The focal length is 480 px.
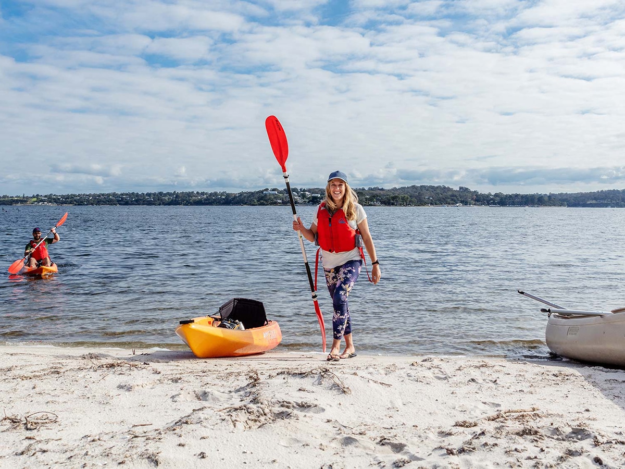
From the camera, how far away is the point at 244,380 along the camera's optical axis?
14.3ft

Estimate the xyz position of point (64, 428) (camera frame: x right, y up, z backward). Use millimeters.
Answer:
(-1655, -1294, -3223)

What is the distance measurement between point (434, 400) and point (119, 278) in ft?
37.6

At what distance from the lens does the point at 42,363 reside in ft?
17.0

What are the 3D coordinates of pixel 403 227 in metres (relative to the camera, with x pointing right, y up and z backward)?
(8.58, 0.61, -45.59)

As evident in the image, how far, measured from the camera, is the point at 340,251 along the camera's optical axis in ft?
17.0

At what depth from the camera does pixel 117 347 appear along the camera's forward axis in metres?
7.04

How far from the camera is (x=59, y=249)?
2364 centimetres

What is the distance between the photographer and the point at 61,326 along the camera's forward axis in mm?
8273

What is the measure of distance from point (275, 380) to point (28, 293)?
31.7 ft

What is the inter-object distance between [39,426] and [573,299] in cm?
1067

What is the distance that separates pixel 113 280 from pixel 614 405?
12069mm

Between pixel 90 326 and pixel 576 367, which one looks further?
pixel 90 326

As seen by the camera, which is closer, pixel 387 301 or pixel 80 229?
pixel 387 301

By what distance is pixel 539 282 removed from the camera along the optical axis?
13148mm

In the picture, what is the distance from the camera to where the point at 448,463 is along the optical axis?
8.87 feet

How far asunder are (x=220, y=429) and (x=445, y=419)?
161 centimetres

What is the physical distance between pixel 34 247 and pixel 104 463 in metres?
13.9

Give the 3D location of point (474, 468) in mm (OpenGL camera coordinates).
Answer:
(895, -1293, -2674)

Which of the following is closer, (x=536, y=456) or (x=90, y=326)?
(x=536, y=456)

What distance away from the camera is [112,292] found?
442 inches

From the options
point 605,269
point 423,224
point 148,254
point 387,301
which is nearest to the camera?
point 387,301

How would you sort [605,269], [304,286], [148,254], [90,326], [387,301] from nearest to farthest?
[90,326], [387,301], [304,286], [605,269], [148,254]
